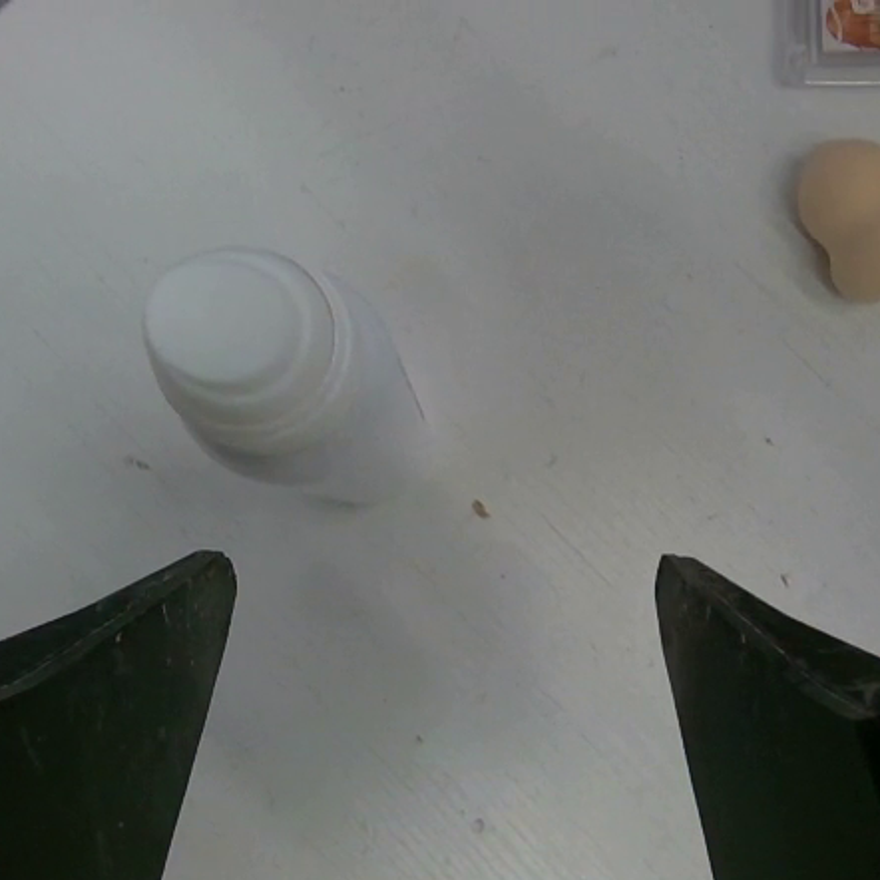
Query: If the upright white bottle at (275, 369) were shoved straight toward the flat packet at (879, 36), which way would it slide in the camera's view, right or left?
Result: right
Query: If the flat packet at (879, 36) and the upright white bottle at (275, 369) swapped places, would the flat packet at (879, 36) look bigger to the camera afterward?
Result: yes
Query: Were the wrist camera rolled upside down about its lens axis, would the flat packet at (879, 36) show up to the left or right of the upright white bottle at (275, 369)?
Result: left
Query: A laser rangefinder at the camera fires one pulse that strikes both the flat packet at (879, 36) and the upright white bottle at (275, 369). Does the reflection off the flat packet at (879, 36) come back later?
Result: yes
